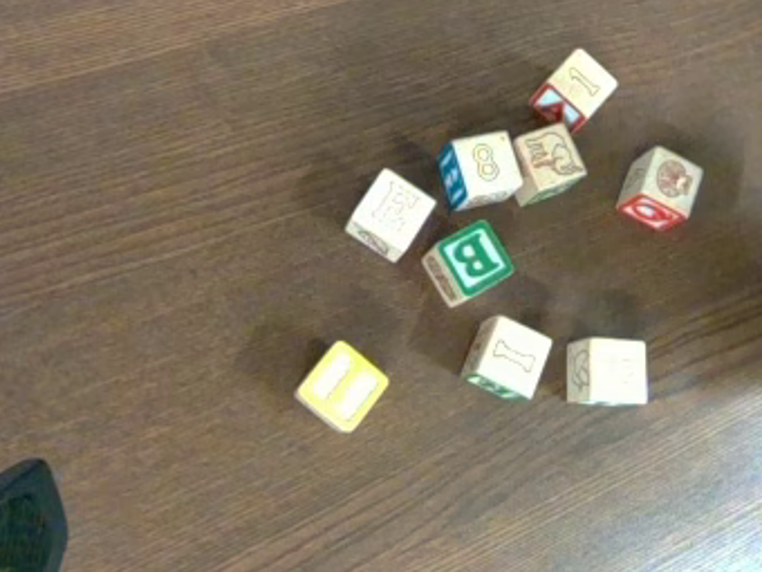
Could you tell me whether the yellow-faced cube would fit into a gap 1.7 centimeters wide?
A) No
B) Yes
A
